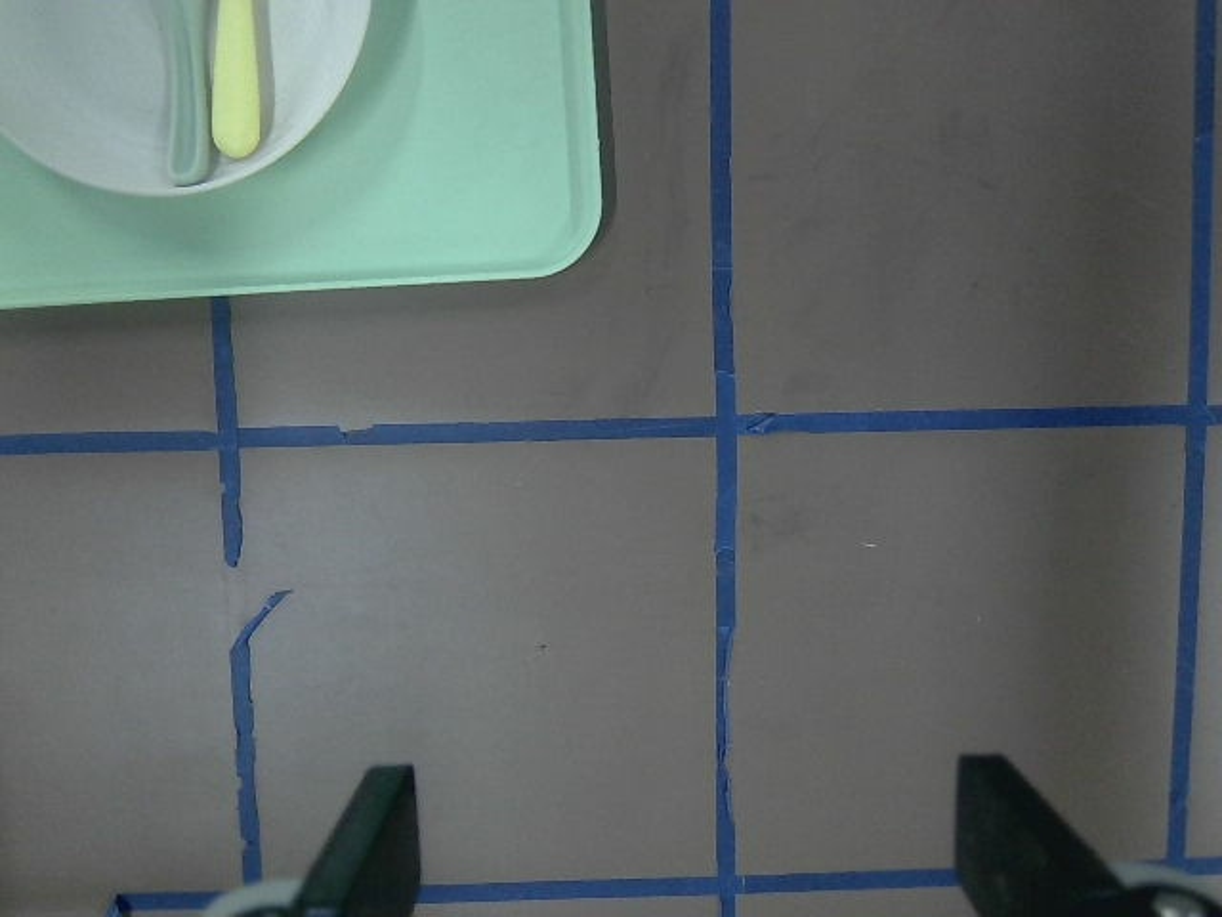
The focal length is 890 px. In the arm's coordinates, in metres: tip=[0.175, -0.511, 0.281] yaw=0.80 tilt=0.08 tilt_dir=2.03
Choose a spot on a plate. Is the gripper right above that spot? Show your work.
Plate: pixel (83, 62)
Spot straight below the gripper: (629, 563)
Offset right in the image ≈ -0.253 m
Offset up in the image ≈ 0.246 m
Image right, in the arm's axes = (cos(yaw), sin(yaw)) = (cos(0.80), sin(0.80)) = (0.697, 0.717)
Image up, in the arm's axes = (-sin(yaw), cos(yaw)) = (-0.717, 0.697)
Move = offset right × image right + offset up × image up = -0.253 × (0.697, 0.717) + 0.246 × (-0.717, 0.697) = (-0.353, -0.010) m
Target = tip + move = (0.175, -0.511) + (-0.353, -0.010) = (-0.178, -0.521) m
Distance to move = √((-0.353)² + (-0.010)²) = 0.353 m
Lined up (within 0.02 m)? 0.353 ≥ 0.02, so no
